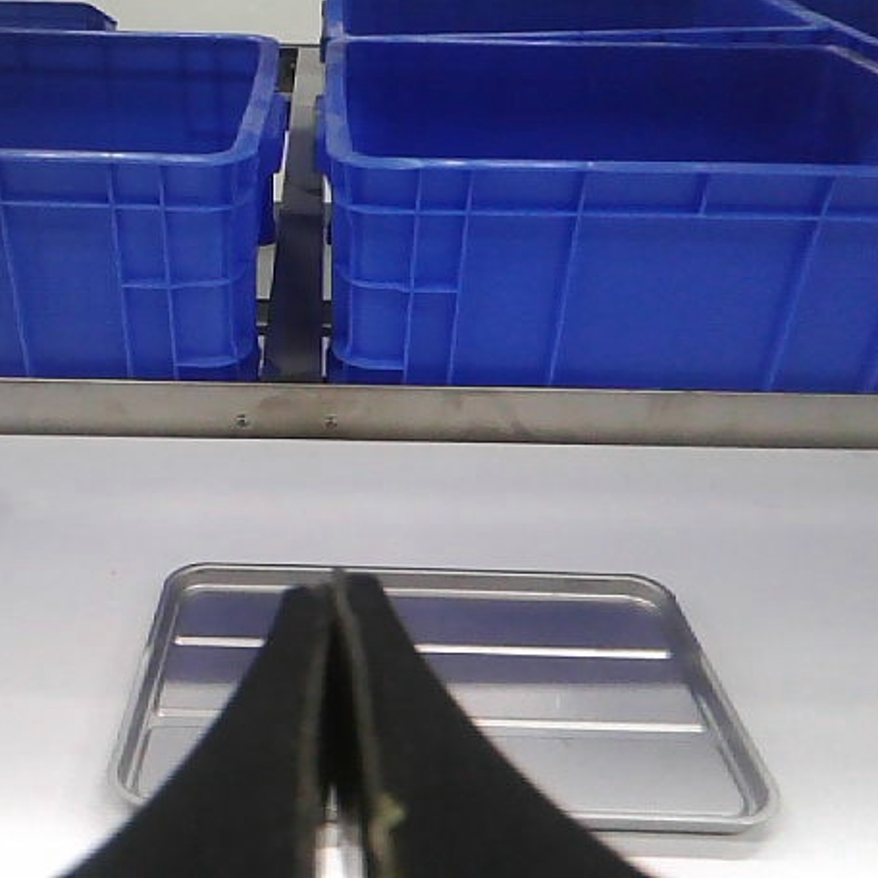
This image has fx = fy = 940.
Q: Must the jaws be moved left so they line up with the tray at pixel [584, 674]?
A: nope
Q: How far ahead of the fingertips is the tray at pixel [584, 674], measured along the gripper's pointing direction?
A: 8.9 inches
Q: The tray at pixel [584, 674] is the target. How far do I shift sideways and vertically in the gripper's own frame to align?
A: right by 4.3 inches and down by 6.9 inches
